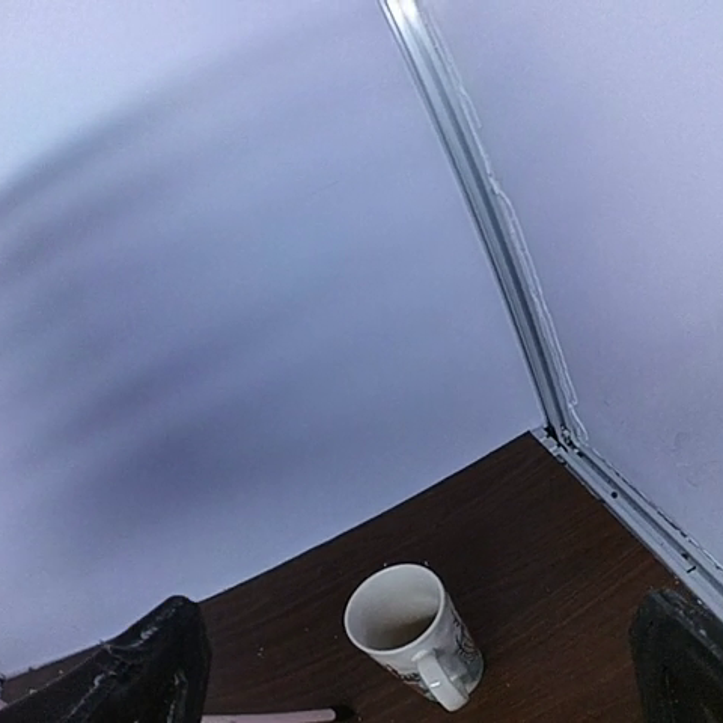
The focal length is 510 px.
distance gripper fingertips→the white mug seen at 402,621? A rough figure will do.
39 cm.
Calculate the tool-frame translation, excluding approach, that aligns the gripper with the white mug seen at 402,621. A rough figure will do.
Left 1 cm, then down 31 cm.
